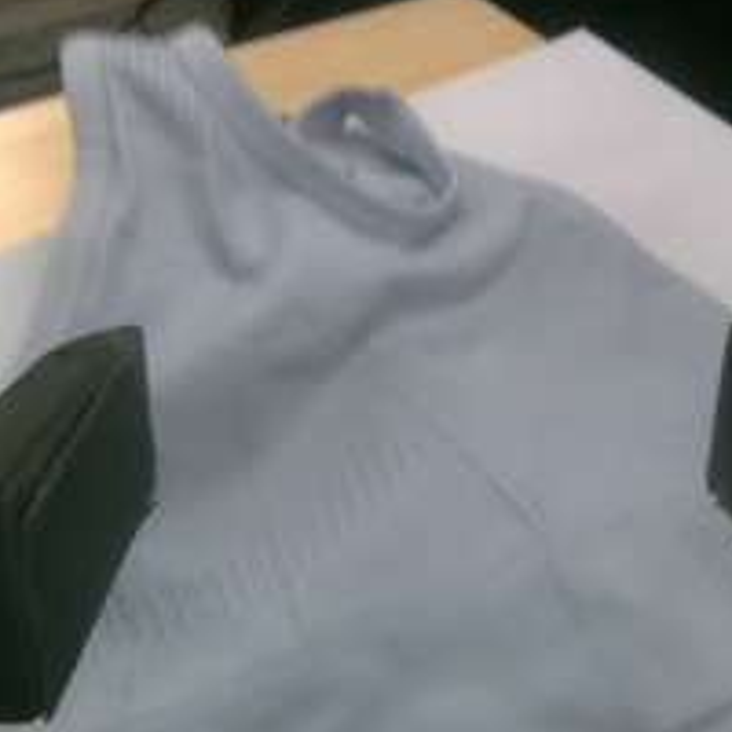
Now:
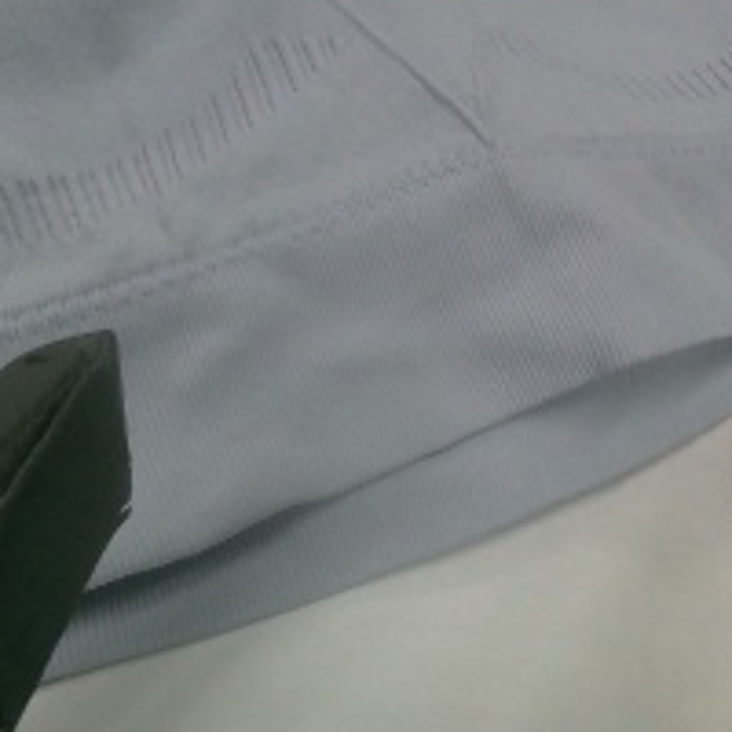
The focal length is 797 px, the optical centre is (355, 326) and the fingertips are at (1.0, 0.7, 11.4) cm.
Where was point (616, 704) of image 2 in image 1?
out of view
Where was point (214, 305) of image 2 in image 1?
[331, 687]
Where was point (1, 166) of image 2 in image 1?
[170, 569]
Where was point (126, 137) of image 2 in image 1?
[262, 535]
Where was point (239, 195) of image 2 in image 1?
[351, 588]
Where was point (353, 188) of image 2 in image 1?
[437, 579]
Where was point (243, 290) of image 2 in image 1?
[354, 673]
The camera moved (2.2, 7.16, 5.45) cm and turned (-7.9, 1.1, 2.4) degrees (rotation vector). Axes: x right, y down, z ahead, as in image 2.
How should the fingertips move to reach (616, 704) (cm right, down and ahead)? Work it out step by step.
In image 1: out of view, so can't triangulate
Depth ~ 15.8 cm
Right of the camera = (x - centre x) * depth / focal length = (616 - 355) * 15.8 / 797 = 5.2 cm
Down from the camera = (y - centre y) * depth / focal length = (704 - 326) * 15.8 / 797 = 7.5 cm
Offset = (right, down, depth) - fingertips = (5.2, 7.5, 15.8) - (1.0, 0.7, 11.4) = (4.2, 6.8, 4.4) cm
Would closing now pinch that exact spot? no
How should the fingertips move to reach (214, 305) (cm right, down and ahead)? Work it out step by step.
In image 1: (331, 687)
Lens distortion: small
With the camera's turn undone = (331, 687) rotated by (7.9, -1.1, -2.4) degrees = (329, 563)
Parallax in y = 563 - 305 = 258 px
Pixels from centre = 563 - 326 = 237 px
Depth = (focal length * move down - pixels from centre * move ahead) / parallax = (797 * 7.16 - 237 * 5.45) / 258 = (5706.52 - 1291.65) / 258 = 4414.87 / 258 = 17.1 cm
Right of the camera = (x - centre x) * depth / focal length = (214 - 355) * 17.1 / 797 = -3.0 cm
Down from the camera = (y - centre y) * depth / focal length = (305 - 326) * 17.1 / 797 = -0.5 cm
Offset = (right, down, depth) - fingertips = (-3.0, -0.5, 17.1) - (1.0, 0.7, 11.4) = (-4.0, -1.2, 5.7) cm
Would closing now pinch that exact spot? no
